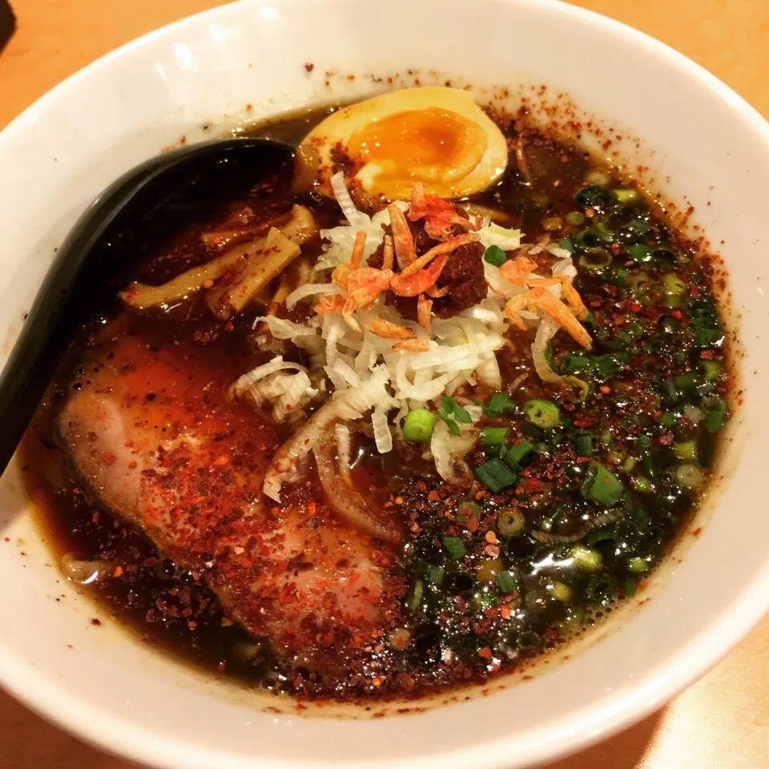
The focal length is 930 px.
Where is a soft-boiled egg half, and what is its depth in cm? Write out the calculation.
Location: (410, 145)
Opposite edges: (301, 145), (506, 143)
Span in the image = √((506 - 301)² + (145 - 143)²) = 205 px
Physical span ≈ 5.7 cm
Distance = focal length × physical span / span in the image = 930 × 5.7 / 205 = 25.9 cm
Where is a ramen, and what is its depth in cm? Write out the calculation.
Location: (391, 405)
Opposite edges: (59, 540), (708, 275)
Span in the image = √((708 - 59)² + (540 - 275)²) = 701 px
Physical span ≈ 16.5 cm
Distance = focal length × physical span / span in the image = 930 × 16.5 / 701 = 21.9 cm
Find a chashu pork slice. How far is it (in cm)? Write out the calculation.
Location: (219, 495)
Opposite edges: (86, 353), (365, 644)
Span in the image = √((365 - 86)² + (644 - 353)²) = 403 px
Physical span ≈ 9.3 cm
Distance = focal length × physical span / span in the image = 930 × 9.3 / 403 = 21.5 cm
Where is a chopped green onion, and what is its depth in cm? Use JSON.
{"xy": [495, 475], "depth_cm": 21.0}
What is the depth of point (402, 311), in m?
0.221
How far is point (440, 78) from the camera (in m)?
0.265
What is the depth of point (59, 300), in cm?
22.3
